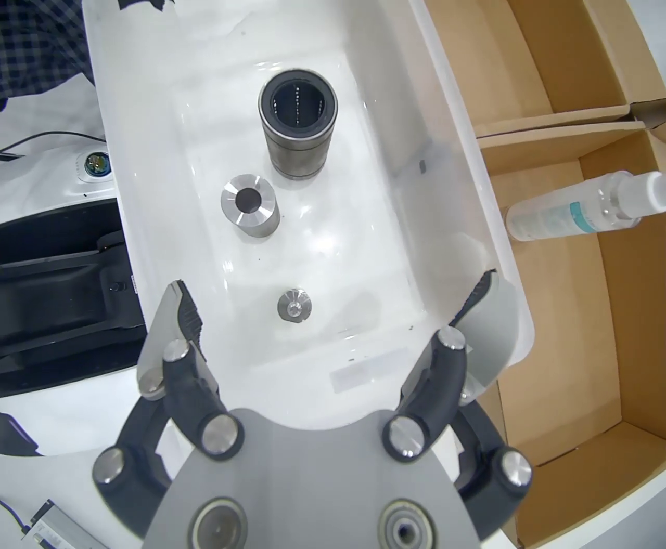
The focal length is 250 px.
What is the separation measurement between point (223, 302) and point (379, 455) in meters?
0.19

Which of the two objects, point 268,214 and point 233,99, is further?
point 233,99

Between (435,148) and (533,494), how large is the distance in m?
0.33

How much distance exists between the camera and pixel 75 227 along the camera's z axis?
18.22 inches

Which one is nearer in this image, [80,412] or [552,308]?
[552,308]

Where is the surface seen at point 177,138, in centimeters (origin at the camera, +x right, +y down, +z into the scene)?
(-13.0, -11.2, 21.3)

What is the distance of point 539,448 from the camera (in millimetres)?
236

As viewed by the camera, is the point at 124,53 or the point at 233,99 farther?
the point at 233,99

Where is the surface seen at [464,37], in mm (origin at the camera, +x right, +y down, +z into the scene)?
(146, -238, 238)

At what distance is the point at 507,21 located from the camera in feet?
0.80

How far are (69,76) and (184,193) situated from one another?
0.50m

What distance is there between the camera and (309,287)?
22.3 cm

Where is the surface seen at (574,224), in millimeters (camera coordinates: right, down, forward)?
(187, -30, 172)

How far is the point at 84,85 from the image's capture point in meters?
0.72

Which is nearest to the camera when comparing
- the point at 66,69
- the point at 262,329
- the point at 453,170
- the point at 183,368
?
the point at 183,368

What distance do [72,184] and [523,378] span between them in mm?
711

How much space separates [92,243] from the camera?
20.81 inches

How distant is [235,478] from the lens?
0.05m

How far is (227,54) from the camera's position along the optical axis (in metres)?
0.20

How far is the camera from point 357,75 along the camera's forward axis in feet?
0.74

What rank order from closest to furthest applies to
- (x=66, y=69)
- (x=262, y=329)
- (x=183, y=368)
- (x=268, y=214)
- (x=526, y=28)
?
(x=183, y=368), (x=268, y=214), (x=262, y=329), (x=526, y=28), (x=66, y=69)

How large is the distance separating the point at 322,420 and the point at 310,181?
0.708 ft

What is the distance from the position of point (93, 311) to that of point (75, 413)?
0.19 m
